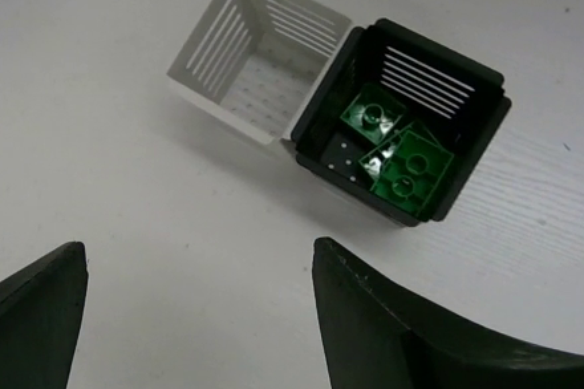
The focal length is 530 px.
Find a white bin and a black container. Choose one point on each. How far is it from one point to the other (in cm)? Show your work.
White bin: at (255, 59), depth ~ 38.9 cm
Black container: at (482, 96), depth ~ 26.6 cm
Offset across the image ~ 11.7 cm
Depth offset = 38.9 - 26.6 = 12.3 cm
Straight-line distance = sqrt(offset across the image**2 + depth offset**2) = sqrt(11.7**2 + 12.3**2) = 17.0 cm
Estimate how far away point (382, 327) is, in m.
0.086
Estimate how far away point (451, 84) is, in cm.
27.6
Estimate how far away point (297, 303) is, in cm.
36.4
